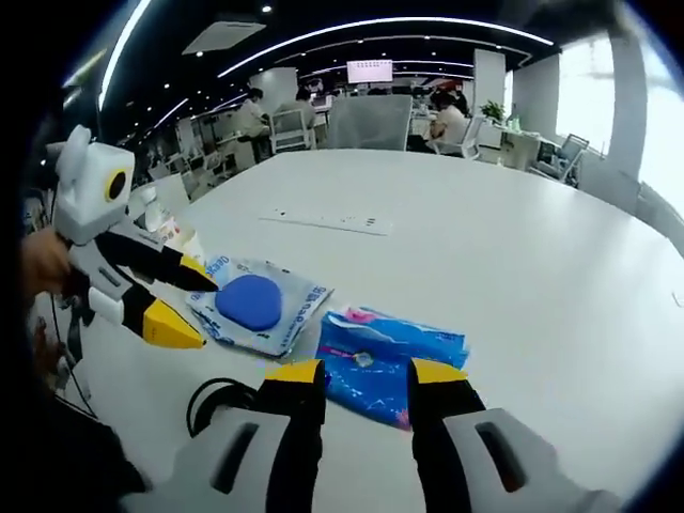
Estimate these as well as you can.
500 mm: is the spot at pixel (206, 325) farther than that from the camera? nope
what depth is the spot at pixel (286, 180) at 670 mm
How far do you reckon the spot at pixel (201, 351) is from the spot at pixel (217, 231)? 324 mm
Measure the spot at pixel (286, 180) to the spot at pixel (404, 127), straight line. 566 mm
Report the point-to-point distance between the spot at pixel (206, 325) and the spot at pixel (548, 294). 507 mm
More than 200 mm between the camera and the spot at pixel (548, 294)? yep
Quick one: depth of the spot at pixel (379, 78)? 2240 mm
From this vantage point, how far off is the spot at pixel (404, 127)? 852 mm
